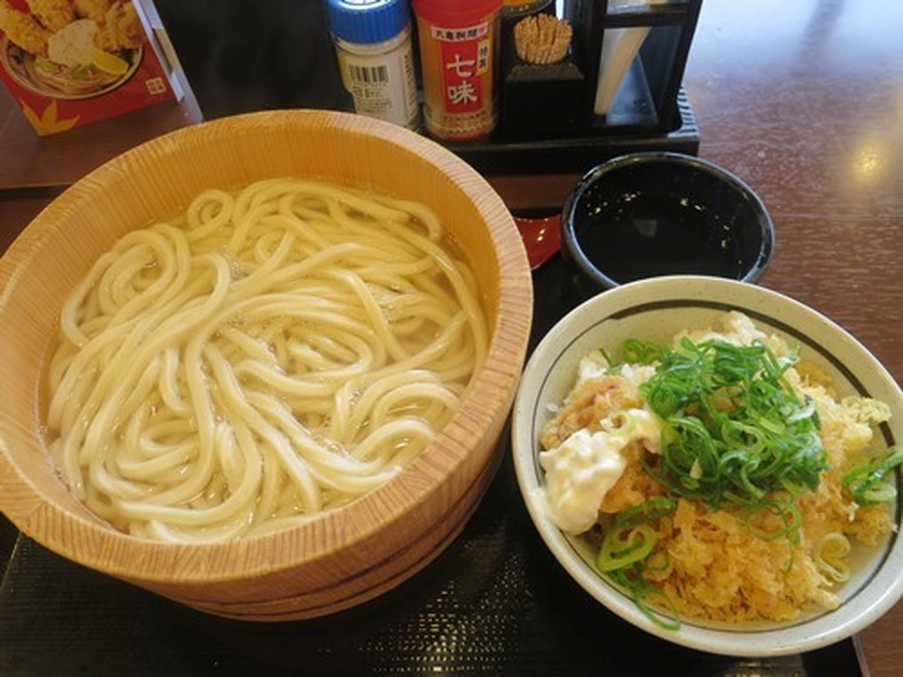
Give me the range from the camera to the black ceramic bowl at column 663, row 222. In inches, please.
Its depth is about 19.5 in.

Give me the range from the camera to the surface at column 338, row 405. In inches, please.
Its depth is about 16.6 in.

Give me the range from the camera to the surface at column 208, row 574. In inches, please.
Its depth is about 13.7 in.

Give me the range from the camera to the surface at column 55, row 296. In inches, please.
Its depth is about 17.4 in.

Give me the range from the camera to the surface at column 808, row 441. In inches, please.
Its depth is about 15.1 in.

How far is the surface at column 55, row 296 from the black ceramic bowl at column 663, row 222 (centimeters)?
Around 26.6 cm.

